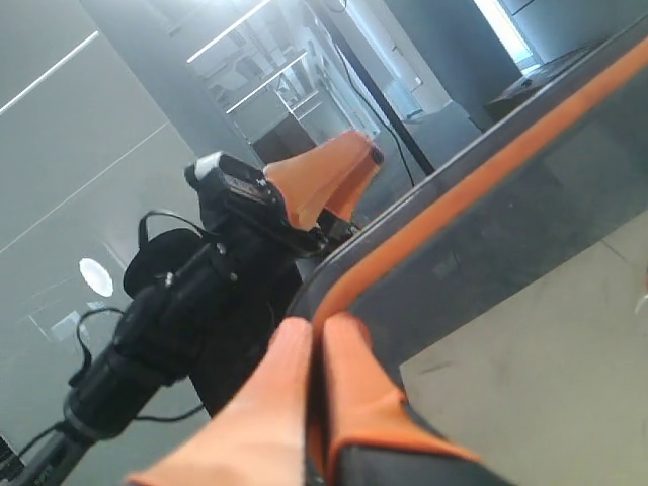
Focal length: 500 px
quick q: the spot at column 320, row 354 under 0.2 feet from the cam? Write 1 for yes and 0 for no.

0

Kindly provide the distance between the spot at column 93, row 287 and the spot at column 495, row 110. In feet, please. No need to be exact.

approx. 6 feet

Estimate the camera's range to the spot at column 17, row 172. In feet, please. No need to be exact.

approx. 5 feet

How far is the spot at column 539, row 84 from me, looking through this camera (feet)? No need to be exact.

approx. 6 feet

hey which is further back, the spot at column 508, row 102 or the spot at column 88, row 189

the spot at column 508, row 102

